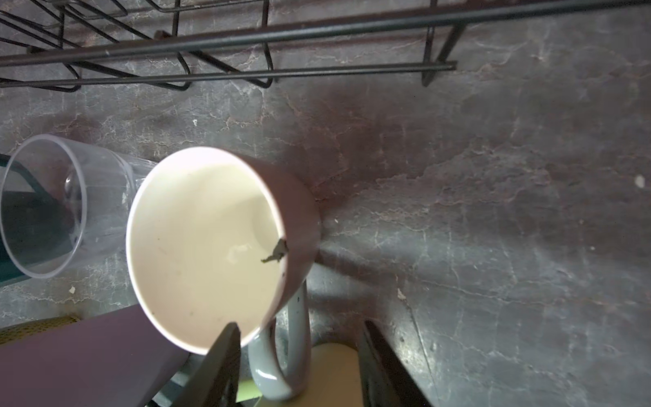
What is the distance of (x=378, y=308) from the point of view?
0.657ft

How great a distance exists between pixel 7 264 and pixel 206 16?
25.3 cm

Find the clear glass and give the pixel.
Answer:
(48, 206)

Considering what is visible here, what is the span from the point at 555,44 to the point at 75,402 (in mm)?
325

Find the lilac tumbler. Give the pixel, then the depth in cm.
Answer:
(70, 359), 14.5 cm

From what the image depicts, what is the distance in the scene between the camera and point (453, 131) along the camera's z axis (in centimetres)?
18.5

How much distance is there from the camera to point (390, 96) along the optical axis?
0.631 feet

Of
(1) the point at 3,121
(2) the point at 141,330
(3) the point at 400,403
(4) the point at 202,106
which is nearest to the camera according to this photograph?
(3) the point at 400,403

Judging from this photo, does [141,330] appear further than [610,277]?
Yes

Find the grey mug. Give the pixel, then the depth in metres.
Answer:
(206, 249), 0.162 metres

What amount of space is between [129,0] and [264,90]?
17.6cm

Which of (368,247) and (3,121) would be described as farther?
(3,121)

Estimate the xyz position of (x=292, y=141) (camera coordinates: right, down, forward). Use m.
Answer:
(-0.026, -0.045, 0.209)

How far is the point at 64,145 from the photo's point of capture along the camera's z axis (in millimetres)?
147

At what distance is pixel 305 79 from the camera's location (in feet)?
0.672

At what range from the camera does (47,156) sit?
0.169 metres

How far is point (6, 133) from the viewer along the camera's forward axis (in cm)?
28.8

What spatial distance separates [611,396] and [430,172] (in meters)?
0.146

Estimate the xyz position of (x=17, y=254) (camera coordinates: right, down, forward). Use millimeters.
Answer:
(-204, 32, 163)

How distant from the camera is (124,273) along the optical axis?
252 mm
